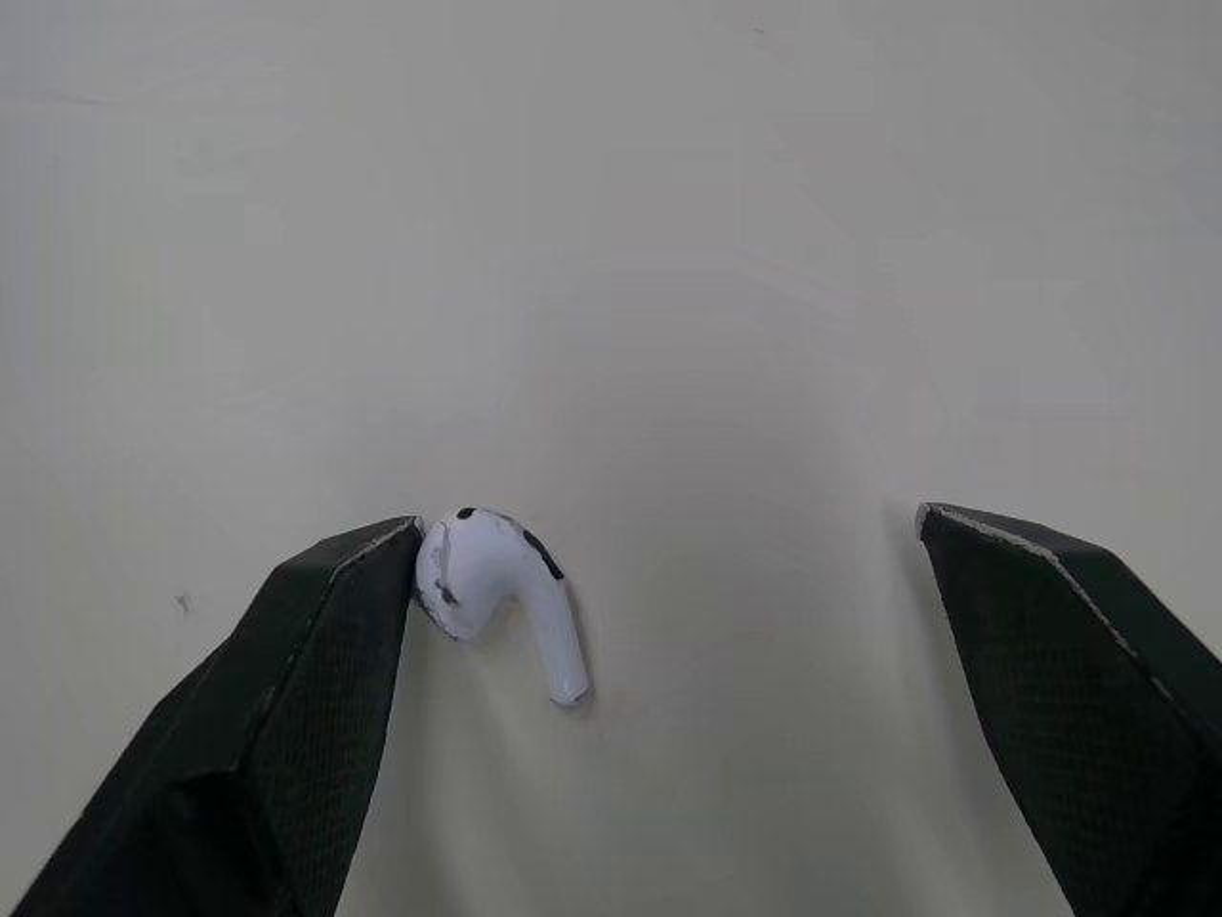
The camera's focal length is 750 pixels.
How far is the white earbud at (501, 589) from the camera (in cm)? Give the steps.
Physical size ~ 2.7 cm
Edges: (423, 541), (580, 639)
Apparent size = sqrt((580 - 423)**2 + (639 - 541)**2) = 185 px
Distance from the camera = focal length * physical size / apparent size = 750 * 2.7 / 185 = 10.9 cm
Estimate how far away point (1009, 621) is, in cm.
8.1
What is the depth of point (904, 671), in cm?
11.7
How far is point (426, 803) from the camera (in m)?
0.11
